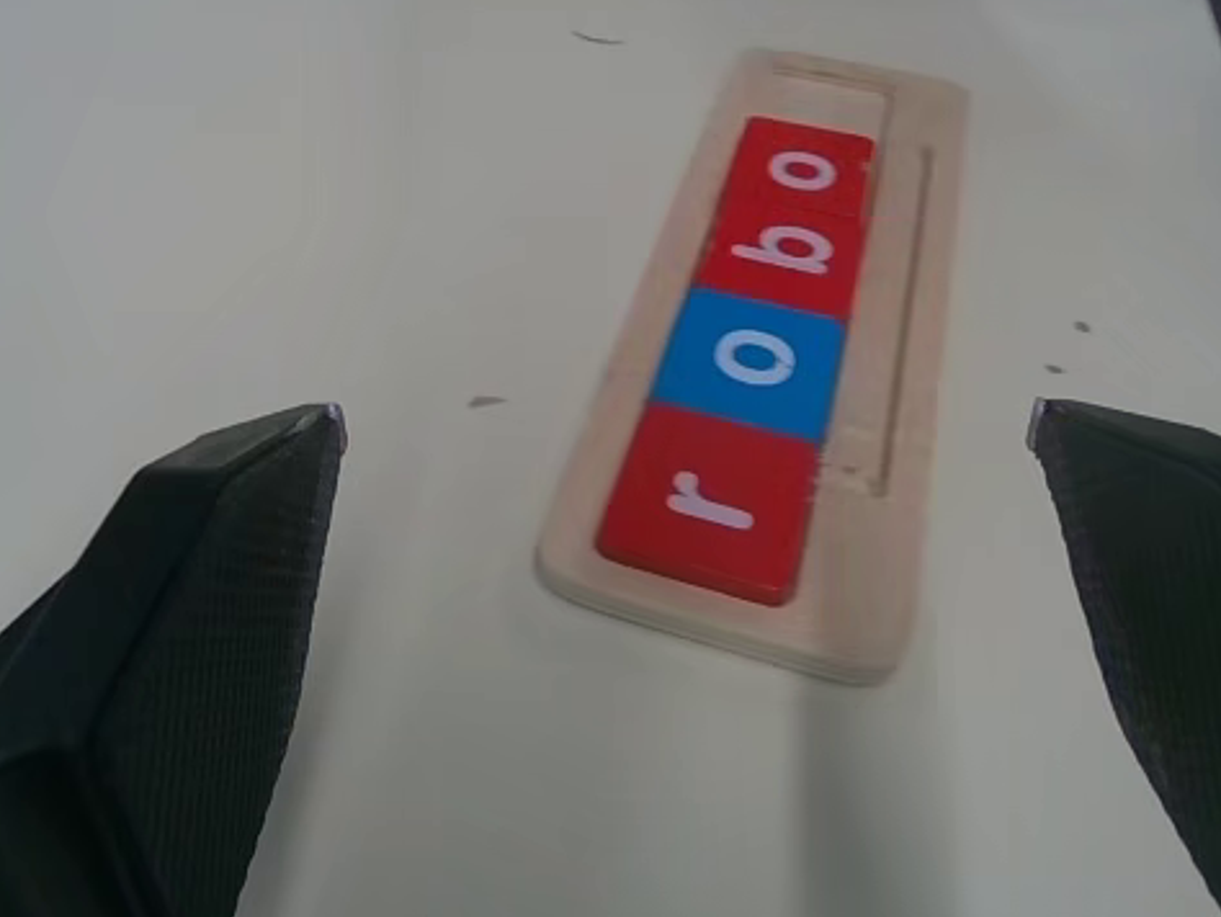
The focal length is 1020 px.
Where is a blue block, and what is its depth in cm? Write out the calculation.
Position in the image: (753, 364)
Opposite edges: (667, 341), (834, 382)
Apparent size = √((834 − 667)² + (382 − 341)²) = 172 px
True size ≈ 2.9 cm
Distance = focal length × true size / apparent size = 1020 × 2.9 / 172 = 17.2 cm
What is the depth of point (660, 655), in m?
0.153
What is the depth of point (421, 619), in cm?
15.6
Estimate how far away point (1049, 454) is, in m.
0.104
